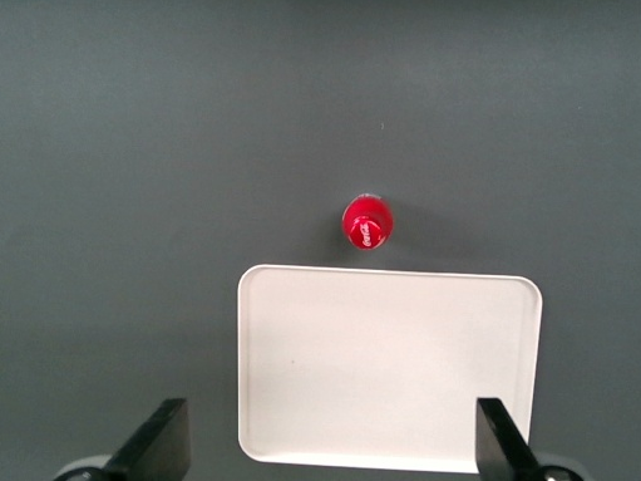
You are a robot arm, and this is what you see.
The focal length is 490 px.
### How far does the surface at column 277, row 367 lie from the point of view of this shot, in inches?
The camera is 24.7 in from the surface at column 277, row 367.

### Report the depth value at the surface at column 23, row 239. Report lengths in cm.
The depth is 63.9 cm.

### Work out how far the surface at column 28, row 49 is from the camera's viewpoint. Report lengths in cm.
Somewhere near 60.6 cm.

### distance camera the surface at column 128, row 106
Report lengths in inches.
Looks like 23.7 in.

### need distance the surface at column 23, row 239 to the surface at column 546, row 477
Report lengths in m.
roughly 0.692 m

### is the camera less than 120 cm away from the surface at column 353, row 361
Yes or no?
yes

